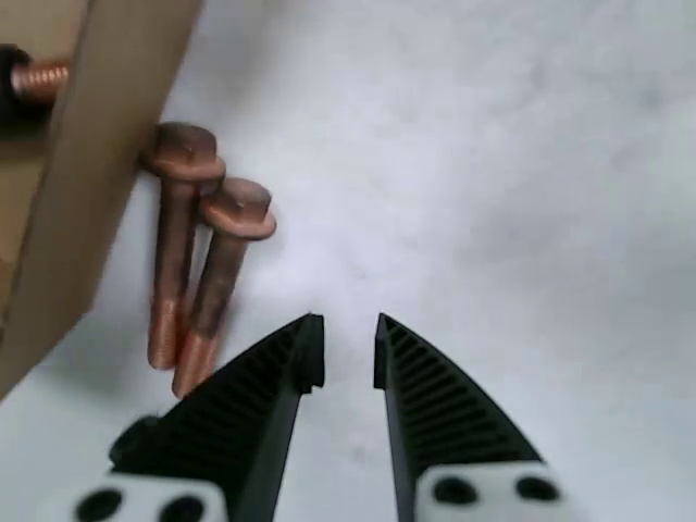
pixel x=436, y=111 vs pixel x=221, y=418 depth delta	37 millimetres
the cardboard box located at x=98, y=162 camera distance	110 millimetres
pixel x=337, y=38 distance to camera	126 millimetres
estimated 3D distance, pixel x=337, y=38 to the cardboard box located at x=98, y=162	65 millimetres
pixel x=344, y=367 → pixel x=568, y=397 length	76 millimetres
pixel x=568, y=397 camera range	166 millimetres
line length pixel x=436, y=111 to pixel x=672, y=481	163 millimetres
